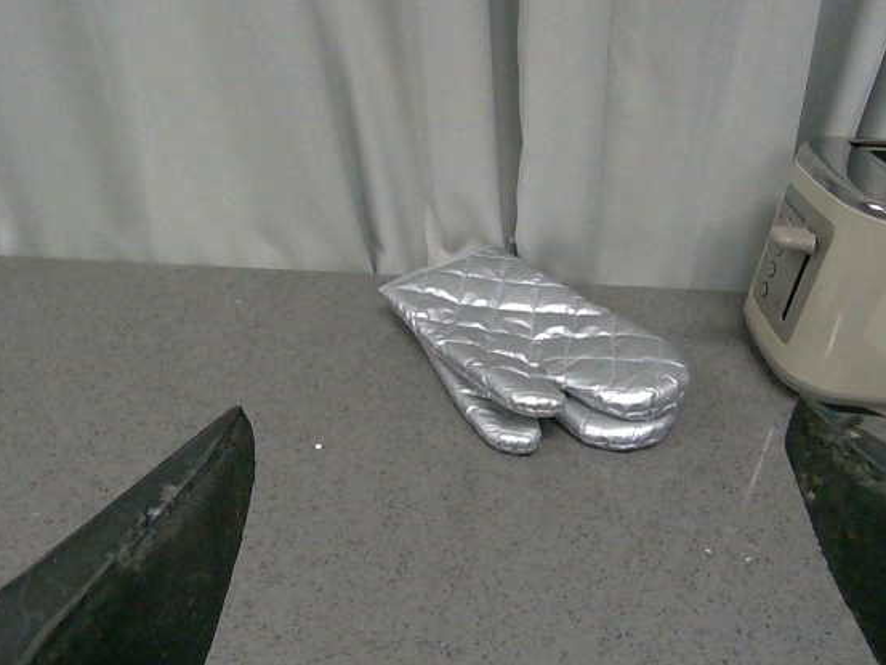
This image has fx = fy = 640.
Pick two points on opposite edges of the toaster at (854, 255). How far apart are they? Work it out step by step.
Physical span ≈ 21.9 cm
Endpoints: (854, 141), (854, 404)
Apparent span = 404 - 141 = 263 px
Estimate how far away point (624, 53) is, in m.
0.57
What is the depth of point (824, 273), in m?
0.49
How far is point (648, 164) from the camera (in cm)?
62.8
